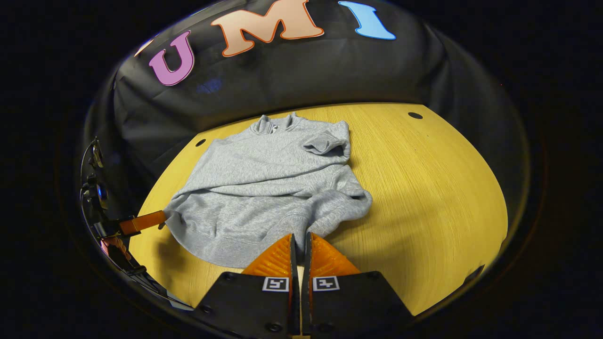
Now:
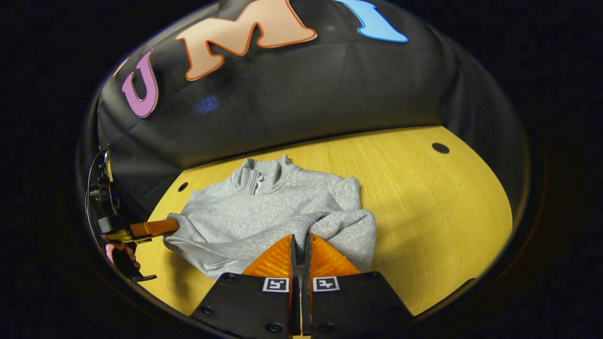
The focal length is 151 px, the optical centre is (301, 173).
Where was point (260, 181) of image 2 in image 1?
[274, 128]
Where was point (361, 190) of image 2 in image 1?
[351, 133]
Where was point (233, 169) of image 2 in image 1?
[250, 124]
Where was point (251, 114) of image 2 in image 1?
[269, 84]
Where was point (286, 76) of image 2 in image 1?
[298, 59]
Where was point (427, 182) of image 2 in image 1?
[397, 131]
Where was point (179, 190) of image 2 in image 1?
[196, 145]
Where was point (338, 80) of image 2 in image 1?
[336, 64]
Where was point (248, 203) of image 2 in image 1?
[266, 138]
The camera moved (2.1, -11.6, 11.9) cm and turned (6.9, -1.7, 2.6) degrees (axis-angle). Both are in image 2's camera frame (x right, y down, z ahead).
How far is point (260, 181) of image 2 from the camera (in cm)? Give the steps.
In image 1: (274, 128)
Lens distortion: too large to triangulate
Depth: about 32.6 cm
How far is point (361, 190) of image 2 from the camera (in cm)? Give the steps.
In image 1: (351, 133)
Lens distortion: too large to triangulate
Depth: about 24.7 cm
